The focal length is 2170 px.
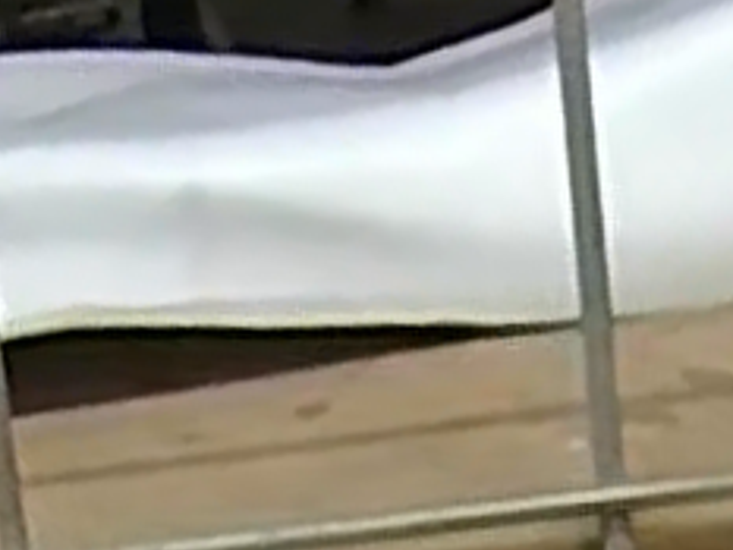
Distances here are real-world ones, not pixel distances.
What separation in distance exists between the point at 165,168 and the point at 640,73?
75 mm

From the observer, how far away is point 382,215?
0.329 metres

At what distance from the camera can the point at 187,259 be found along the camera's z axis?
0.322 meters

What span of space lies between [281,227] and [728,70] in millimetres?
75

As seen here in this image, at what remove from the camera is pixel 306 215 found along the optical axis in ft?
1.072

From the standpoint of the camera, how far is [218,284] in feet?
1.059

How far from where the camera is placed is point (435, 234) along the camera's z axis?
0.328m

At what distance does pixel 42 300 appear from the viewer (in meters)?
0.311

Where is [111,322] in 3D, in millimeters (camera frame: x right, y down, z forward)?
(-38, 7, 318)

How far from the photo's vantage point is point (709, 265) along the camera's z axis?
338 mm

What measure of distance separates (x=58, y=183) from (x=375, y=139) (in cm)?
5.0

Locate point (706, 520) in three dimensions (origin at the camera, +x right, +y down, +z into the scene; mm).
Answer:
(38, 28, 246)

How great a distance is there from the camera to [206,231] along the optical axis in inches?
12.72

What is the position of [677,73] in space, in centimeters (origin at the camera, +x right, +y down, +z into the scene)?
(4.8, -3.1, 34.1)

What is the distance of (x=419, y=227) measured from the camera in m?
0.328
